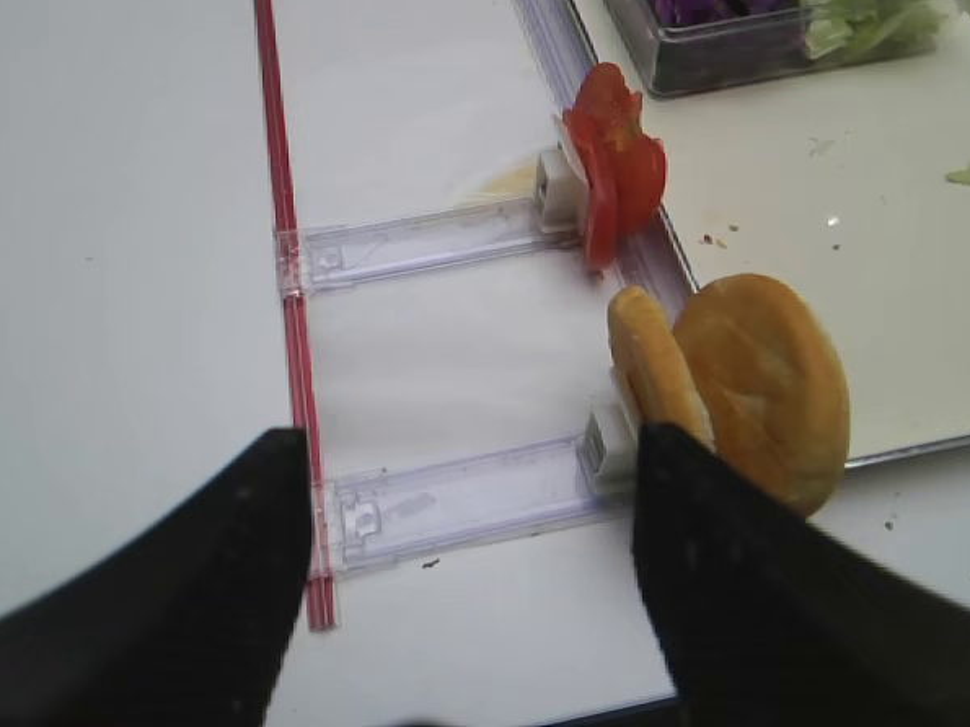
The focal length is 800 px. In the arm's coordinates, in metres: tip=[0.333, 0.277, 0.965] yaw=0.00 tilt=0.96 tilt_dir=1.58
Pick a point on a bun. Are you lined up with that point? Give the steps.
Bun: at (765, 364)
Spot straight below the gripper: (471, 688)
Gap right in the image ≈ 0.103 m
Gap up in the image ≈ 0.089 m
Image right, in the arm's axes = (cos(yaw), sin(yaw)) = (cos(0.00), sin(0.00)) = (1.000, 0.000)
Image up, in the arm's axes = (-sin(yaw), cos(yaw)) = (0.000, 1.000)
Move = gap right × image right + gap up × image up = 0.103 × (1.000, 0.000) + 0.089 × (0.000, 1.000) = (0.103, 0.089) m
Target = tip + move = (0.333, 0.277) + (0.103, 0.089) = (0.436, 0.366) m
Distance to move = √(0.103² + 0.089²) = 0.136 m
Lined up (within 0.02 m)? 0.136 ≥ 0.02, so no
